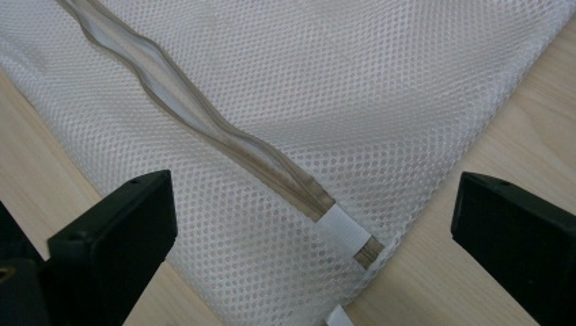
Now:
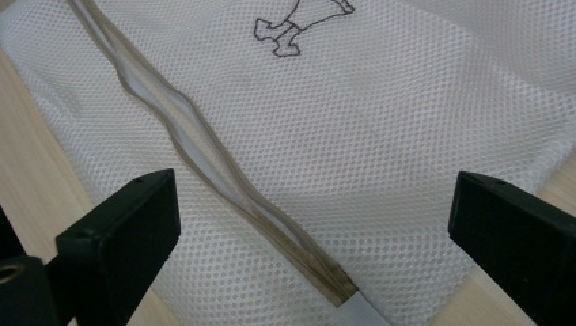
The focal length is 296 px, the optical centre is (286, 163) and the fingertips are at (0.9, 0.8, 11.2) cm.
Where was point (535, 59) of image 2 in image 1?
out of view
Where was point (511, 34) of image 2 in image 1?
out of view
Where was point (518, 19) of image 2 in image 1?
out of view
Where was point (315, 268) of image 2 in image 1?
[291, 186]
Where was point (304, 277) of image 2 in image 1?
[281, 197]
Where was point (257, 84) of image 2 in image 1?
[224, 23]
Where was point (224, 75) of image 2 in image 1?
[190, 17]
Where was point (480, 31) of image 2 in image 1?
out of view
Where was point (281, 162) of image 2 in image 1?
[253, 95]
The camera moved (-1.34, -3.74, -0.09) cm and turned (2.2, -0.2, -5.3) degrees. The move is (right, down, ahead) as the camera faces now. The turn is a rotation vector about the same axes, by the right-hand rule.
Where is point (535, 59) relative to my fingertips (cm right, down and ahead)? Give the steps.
Same point in image 1: out of view, so can't triangulate
Estimated depth ≈ 19.2 cm
Right of the camera ≈ 16.3 cm
Down from the camera ≈ -6.9 cm
From the fingertips = (right, down, depth) − fingertips = (16.3, -6.9, 19.2) − (0.9, 0.8, 11.2) = (15.4, -7.7, 8.0) cm
Would the fingertips close on that exact spot? no
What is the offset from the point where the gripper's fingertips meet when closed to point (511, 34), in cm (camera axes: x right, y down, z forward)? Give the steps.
Same point in image 1: out of view, so can't triangulate
Estimated depth ≈ 19.8 cm
Right of the camera ≈ 15.2 cm
Down from the camera ≈ -8.8 cm
From the fingertips = (right, down, depth) − fingertips = (15.2, -8.8, 19.8) − (0.9, 0.8, 11.2) = (14.3, -9.6, 8.6) cm
Would the fingertips close on that exact spot? no
